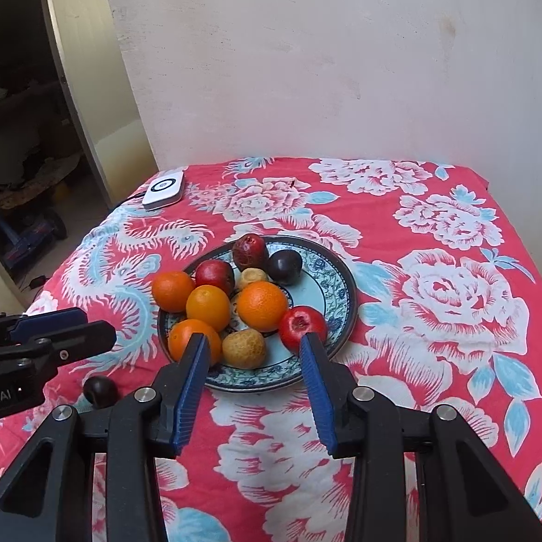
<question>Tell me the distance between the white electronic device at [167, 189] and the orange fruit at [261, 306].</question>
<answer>29cm</answer>
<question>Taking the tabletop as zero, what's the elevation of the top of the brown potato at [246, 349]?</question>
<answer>3cm</answer>
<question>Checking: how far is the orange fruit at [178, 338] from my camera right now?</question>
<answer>16cm</answer>
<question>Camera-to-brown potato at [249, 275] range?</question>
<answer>21cm</answer>
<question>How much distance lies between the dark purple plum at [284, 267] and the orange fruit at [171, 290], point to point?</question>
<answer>8cm</answer>
